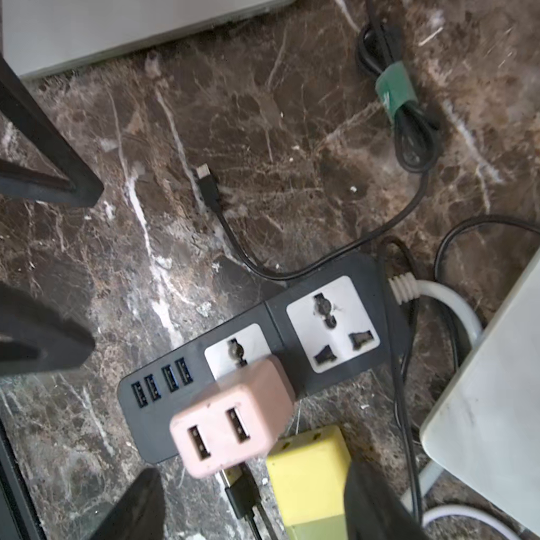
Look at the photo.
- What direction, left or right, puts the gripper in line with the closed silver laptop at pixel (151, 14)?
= left
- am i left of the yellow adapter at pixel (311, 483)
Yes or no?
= Yes.
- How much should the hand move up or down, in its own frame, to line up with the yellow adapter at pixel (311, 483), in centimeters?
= 7.4 down
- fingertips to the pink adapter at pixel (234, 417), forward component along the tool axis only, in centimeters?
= 3.9
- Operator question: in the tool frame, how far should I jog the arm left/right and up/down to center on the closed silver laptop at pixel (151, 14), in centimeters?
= 6.6 to the left and 12.7 up
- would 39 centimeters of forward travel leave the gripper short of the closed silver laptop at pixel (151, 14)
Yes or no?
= No.
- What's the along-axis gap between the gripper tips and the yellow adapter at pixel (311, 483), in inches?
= 2.1
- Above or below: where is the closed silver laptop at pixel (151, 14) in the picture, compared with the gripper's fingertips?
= Above.
